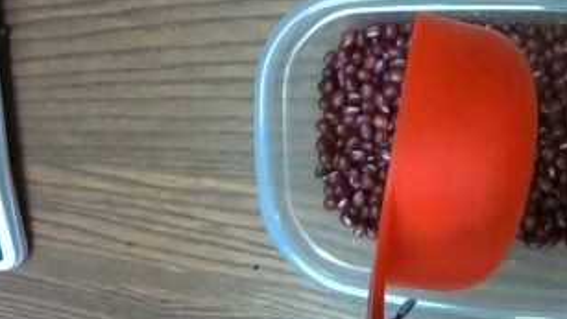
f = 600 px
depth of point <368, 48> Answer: Roughly 23 cm.
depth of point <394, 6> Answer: Roughly 20 cm.
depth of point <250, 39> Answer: Roughly 30 cm.
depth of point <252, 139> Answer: Roughly 31 cm.
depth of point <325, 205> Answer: Roughly 25 cm.
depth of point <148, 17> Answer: Roughly 32 cm.
